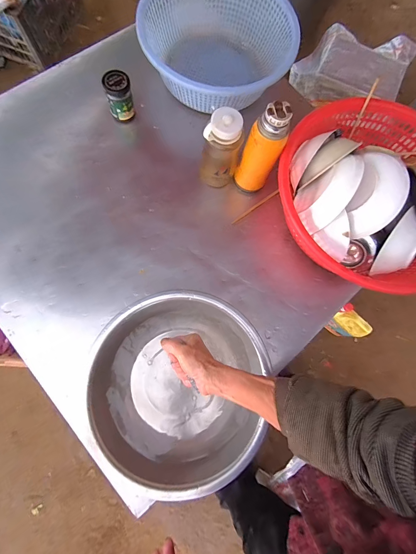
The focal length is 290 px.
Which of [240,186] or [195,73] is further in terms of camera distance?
[195,73]

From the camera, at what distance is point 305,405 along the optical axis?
1.211 ft

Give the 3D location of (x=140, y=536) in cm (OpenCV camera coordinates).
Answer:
(-22.8, 86.3, 104.2)

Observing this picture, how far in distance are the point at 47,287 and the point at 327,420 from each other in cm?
60.3

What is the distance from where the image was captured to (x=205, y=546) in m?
1.087

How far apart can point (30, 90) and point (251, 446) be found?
100.6cm

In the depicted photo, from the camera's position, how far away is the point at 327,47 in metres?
1.127

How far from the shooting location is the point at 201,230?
0.713 metres

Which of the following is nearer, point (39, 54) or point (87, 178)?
point (87, 178)

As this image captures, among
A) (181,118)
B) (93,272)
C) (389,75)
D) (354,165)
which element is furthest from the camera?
(389,75)

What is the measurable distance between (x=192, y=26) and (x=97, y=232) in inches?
25.98

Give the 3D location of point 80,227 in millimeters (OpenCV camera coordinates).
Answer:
(-308, -122, 694)

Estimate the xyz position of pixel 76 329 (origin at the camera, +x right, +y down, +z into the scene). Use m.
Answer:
(-0.291, 0.114, 0.653)

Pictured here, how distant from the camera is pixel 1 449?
1.050 m

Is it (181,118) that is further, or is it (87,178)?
(181,118)

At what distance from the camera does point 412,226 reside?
1.973ft

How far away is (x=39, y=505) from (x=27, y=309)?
0.832 m

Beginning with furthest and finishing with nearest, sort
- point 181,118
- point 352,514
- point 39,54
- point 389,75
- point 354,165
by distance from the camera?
point 39,54, point 389,75, point 181,118, point 354,165, point 352,514

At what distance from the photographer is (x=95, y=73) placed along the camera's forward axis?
0.775 metres

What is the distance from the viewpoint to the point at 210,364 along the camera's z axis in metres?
0.470

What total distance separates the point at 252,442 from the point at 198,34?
1.045 m

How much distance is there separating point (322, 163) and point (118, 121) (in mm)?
537

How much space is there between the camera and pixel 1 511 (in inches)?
40.00
